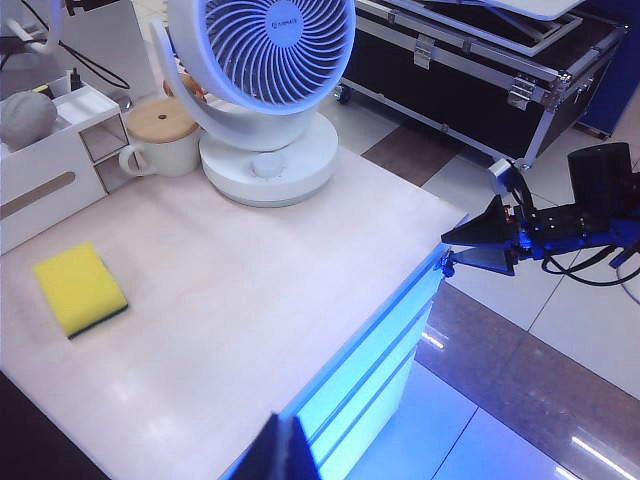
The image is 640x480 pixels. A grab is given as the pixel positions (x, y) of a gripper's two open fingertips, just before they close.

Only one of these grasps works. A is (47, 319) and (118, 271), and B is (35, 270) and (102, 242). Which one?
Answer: A

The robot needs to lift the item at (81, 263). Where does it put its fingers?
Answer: [[42, 312], [120, 273]]

